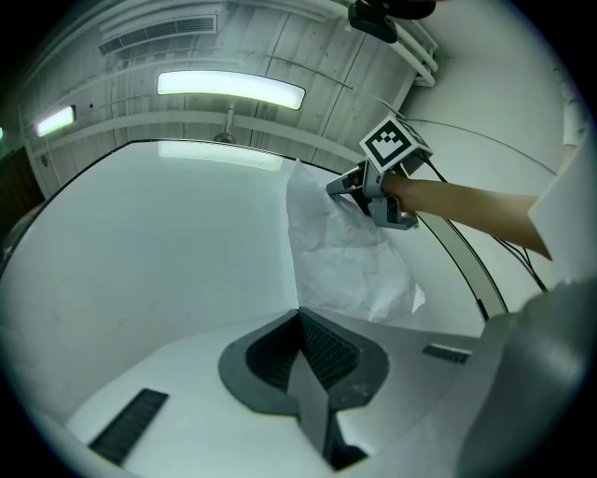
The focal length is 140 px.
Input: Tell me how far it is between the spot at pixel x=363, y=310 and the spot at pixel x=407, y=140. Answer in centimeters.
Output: Looks like 22.9 centimeters.
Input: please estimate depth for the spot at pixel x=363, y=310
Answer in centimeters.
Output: Depth: 14.6 centimeters.
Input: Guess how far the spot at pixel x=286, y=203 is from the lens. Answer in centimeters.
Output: Roughly 22.0 centimeters from the viewpoint.
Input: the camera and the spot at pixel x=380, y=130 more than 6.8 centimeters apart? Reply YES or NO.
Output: YES
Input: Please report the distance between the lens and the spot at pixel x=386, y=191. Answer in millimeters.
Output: About 203 millimeters from the camera.
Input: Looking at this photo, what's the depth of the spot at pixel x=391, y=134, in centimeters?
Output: Approximately 15.1 centimeters.
